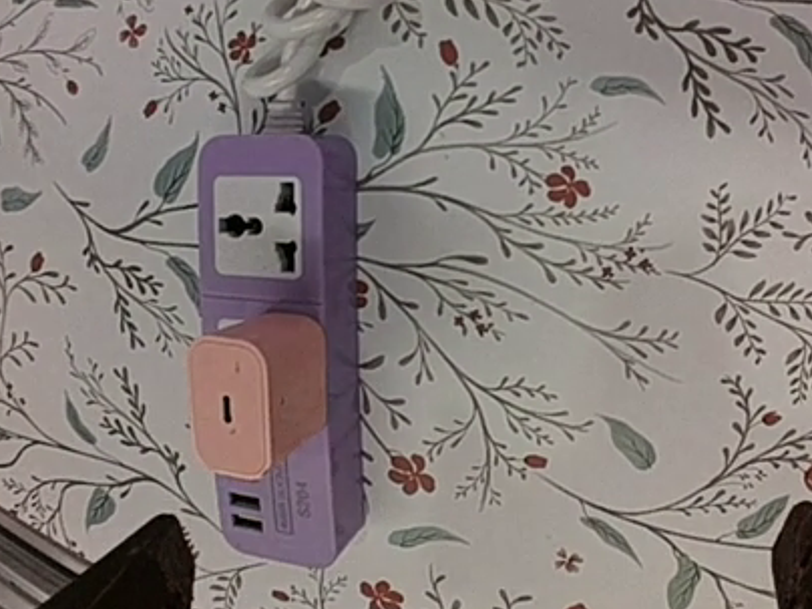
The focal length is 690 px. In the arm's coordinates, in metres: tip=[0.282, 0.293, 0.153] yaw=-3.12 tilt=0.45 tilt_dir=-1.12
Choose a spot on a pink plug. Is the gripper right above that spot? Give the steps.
Pink plug: at (252, 407)
Spot straight below the gripper: (562, 345)
Gap right in the image ~ -0.080 m
Gap up in the image ~ -0.004 m
Image right, in the arm's axes = (cos(yaw), sin(yaw)) = (cos(-3.12), sin(-3.12)) = (-1.000, -0.022)
Image up, in the arm's axes = (-sin(yaw), cos(yaw)) = (0.022, -1.000)
Move = gap right * image right + gap up * image up = -0.080 * (-1.000, -0.022) + (-0.004) * (0.022, -1.000) = (0.080, 0.006) m
New position = tip + move = (0.282, 0.293) + (0.080, 0.006) = (0.362, 0.299) m
Distance to move = sqrt(0.080**2 + 0.006**2) = 0.080 m
Lined up (within 0.02 m)? 0.080 >= 0.02, so no
